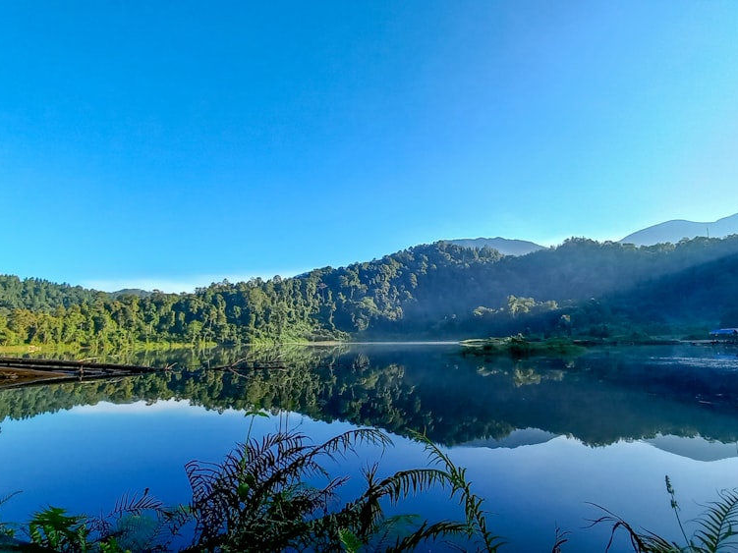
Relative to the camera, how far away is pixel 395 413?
50.3 ft

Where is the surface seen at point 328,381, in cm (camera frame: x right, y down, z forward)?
(-248, 656, 2643)

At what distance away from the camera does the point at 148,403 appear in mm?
19113

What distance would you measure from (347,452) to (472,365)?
2712 centimetres

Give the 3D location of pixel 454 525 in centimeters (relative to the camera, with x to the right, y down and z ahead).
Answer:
(53, 154, 259)

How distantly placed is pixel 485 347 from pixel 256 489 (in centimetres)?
4971

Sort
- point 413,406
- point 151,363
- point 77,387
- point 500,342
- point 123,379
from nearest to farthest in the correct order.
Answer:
point 413,406
point 77,387
point 123,379
point 151,363
point 500,342

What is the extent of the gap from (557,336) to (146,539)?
211ft

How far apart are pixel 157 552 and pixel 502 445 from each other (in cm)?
819

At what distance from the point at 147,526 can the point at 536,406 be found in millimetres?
14011

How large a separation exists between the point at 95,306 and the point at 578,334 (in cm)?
8015

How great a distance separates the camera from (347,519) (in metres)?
3.17

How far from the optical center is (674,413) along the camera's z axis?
13.3 meters

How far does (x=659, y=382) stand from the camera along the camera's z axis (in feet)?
65.9

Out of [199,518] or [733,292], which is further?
[733,292]

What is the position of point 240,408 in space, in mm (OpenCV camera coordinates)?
(-5230, 5380, 17392)

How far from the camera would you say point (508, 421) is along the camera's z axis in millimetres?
13097

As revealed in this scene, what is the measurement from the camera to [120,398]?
20817 millimetres

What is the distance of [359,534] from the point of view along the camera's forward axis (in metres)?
3.04

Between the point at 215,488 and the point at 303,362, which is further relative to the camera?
the point at 303,362

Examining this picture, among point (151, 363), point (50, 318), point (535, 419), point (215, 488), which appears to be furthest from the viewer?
point (50, 318)

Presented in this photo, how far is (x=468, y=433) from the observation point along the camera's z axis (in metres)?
12.0

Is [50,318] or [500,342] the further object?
[50,318]
